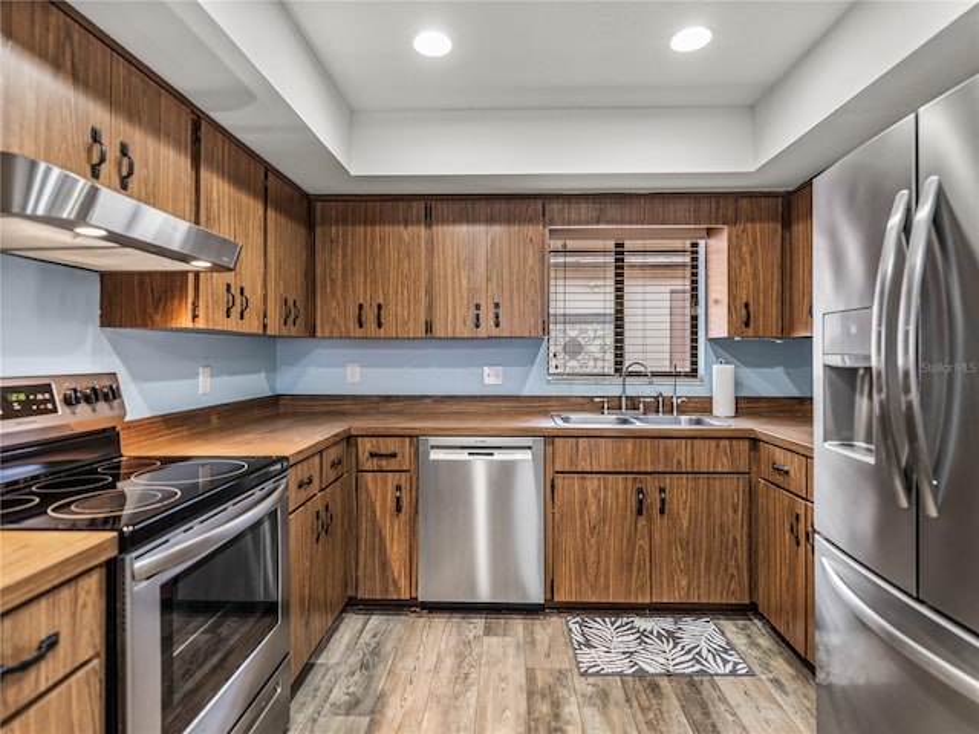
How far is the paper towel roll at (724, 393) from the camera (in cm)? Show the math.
Edge pixels: (723, 363), (724, 417)
Real span: about 30.6 cm
Span in pixels = sqrt((724 - 723)^2 + (417 - 363)^2) = 54 px
Focal length: about 570 px
Distance from the camera = focal length * real span / span in pixels = 570 * 30.6 / 54 = 323.0 cm
